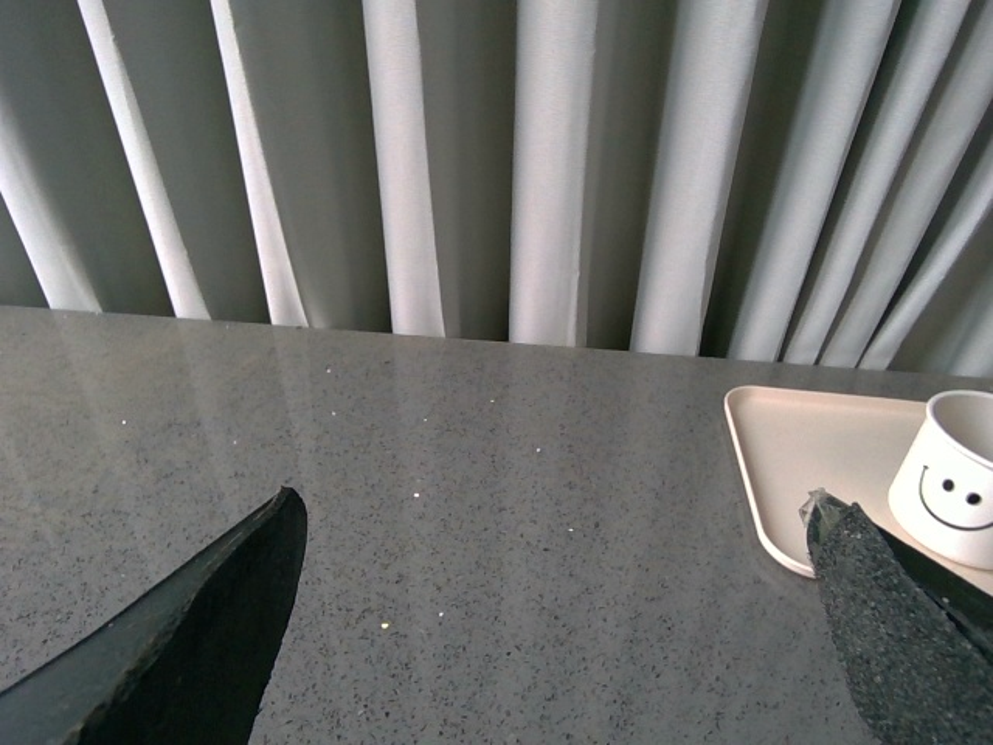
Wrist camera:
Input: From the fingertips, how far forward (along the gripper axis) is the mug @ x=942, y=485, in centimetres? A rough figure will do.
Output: Roughly 24 cm
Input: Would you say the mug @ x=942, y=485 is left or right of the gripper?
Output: Right
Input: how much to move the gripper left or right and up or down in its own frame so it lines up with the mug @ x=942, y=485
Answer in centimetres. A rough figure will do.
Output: 29 cm right; 19 cm down
